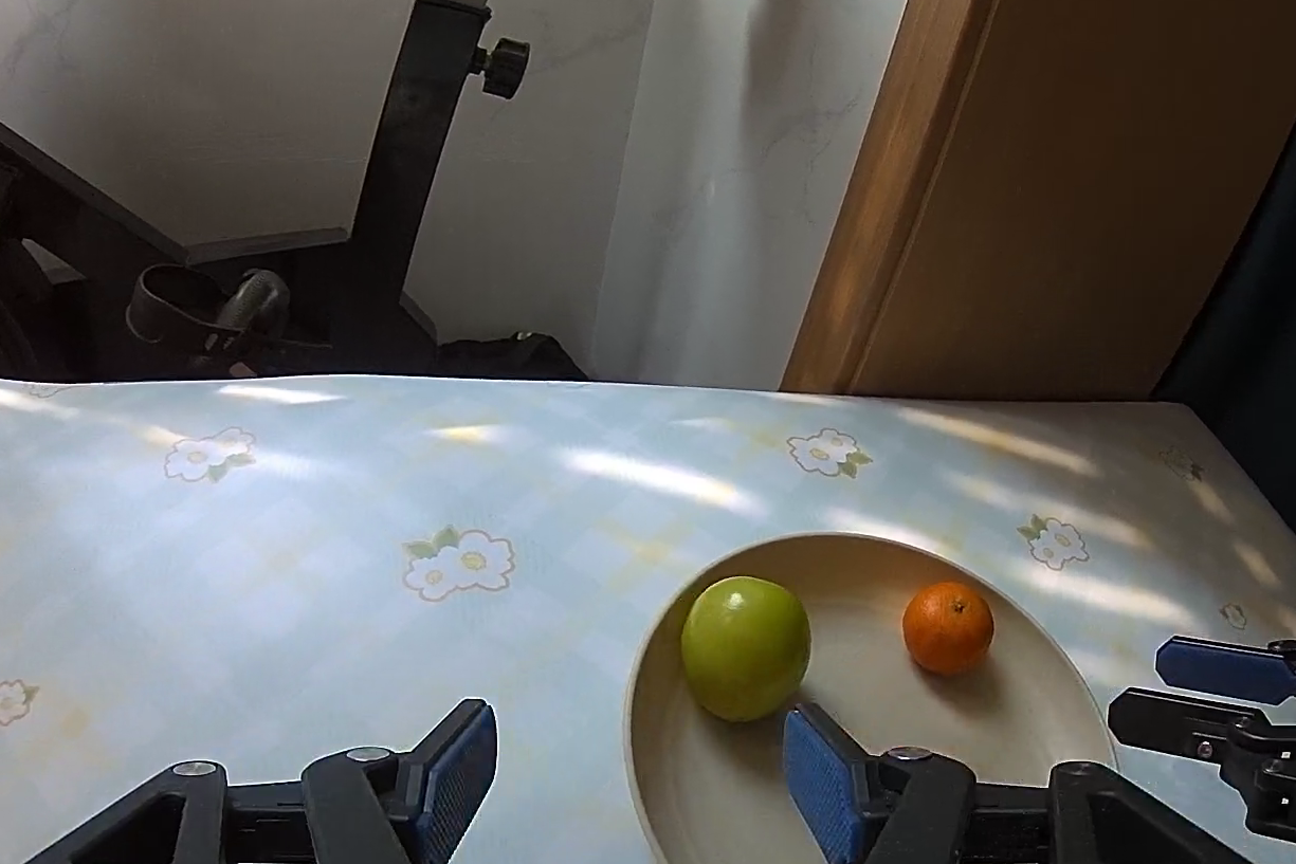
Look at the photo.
- gripper opening for the green apple at pixel (747, 628): 0.04m
